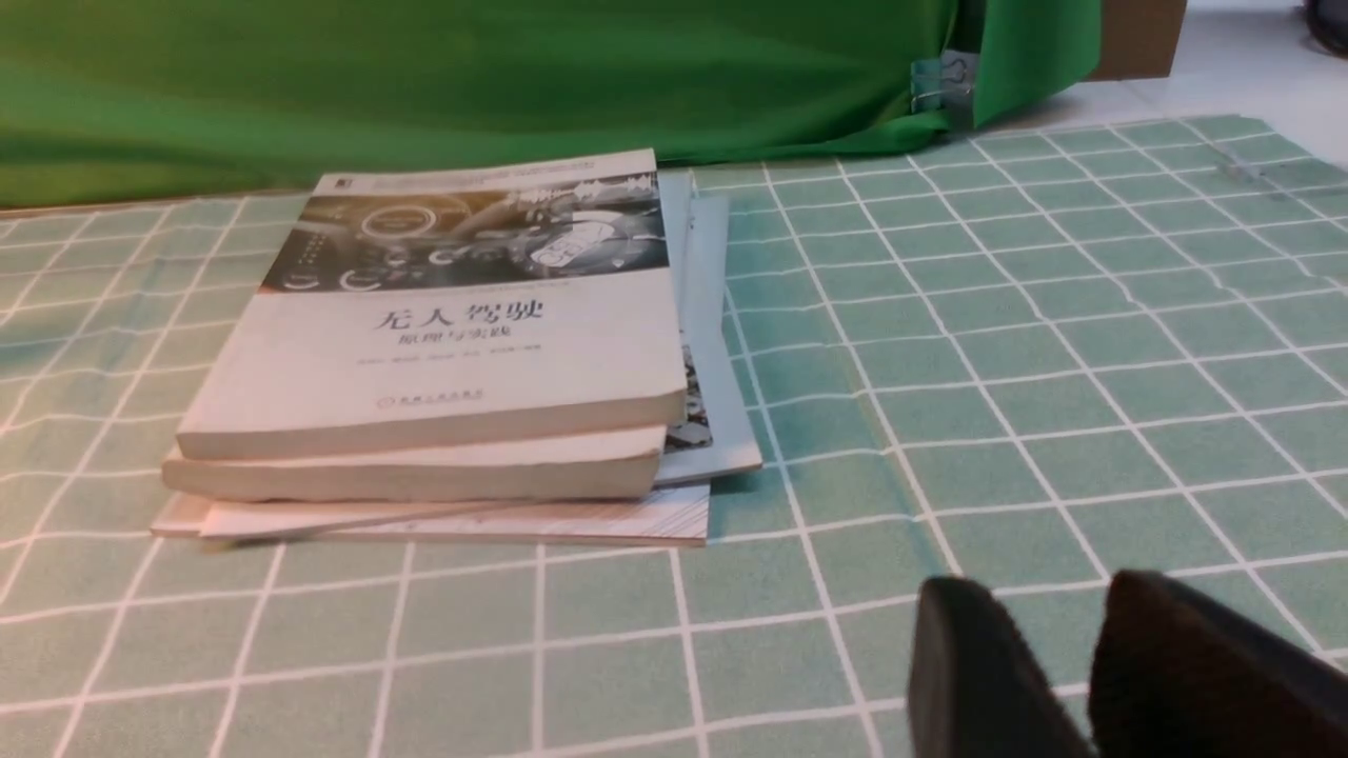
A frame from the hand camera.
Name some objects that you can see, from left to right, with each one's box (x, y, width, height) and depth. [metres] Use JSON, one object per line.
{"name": "green cloth", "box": [0, 0, 1098, 206], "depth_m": 0.581}
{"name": "white book", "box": [152, 482, 558, 63], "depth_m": 0.332}
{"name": "white book", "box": [162, 199, 599, 304], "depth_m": 0.354}
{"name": "white book", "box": [178, 151, 508, 309], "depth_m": 0.393}

